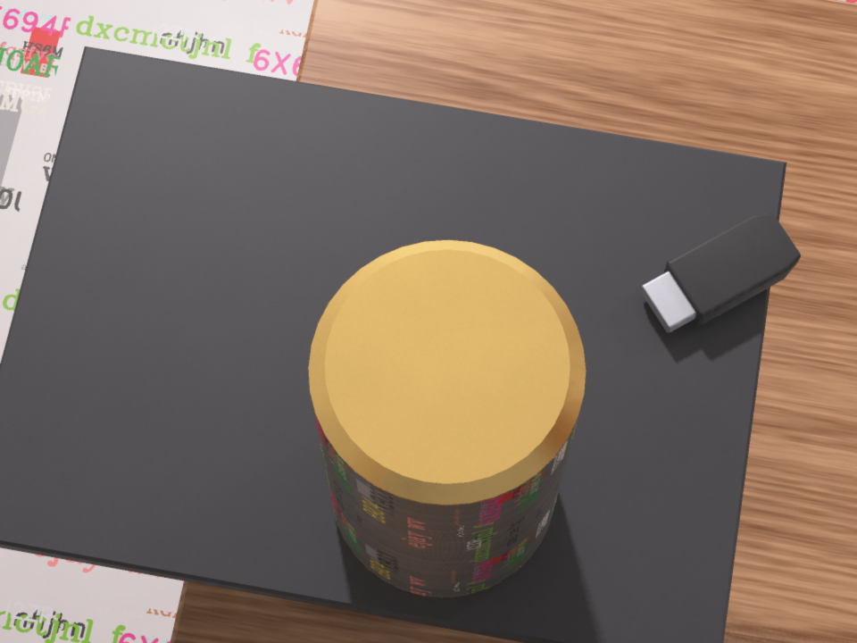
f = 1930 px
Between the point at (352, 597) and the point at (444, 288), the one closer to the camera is the point at (444, 288).
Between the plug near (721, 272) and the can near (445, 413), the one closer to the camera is the can.
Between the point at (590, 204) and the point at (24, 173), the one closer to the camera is the point at (590, 204).
